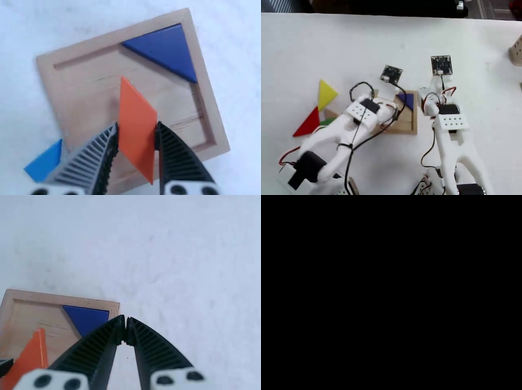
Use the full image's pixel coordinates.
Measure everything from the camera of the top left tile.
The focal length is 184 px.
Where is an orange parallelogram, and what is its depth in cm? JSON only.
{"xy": [136, 130], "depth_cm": 11.6}
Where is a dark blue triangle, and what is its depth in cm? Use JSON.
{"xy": [167, 48], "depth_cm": 14.0}
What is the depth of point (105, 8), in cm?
14.4
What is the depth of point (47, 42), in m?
0.142
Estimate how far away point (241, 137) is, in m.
0.155
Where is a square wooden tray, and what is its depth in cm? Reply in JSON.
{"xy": [114, 36], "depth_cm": 13.8}
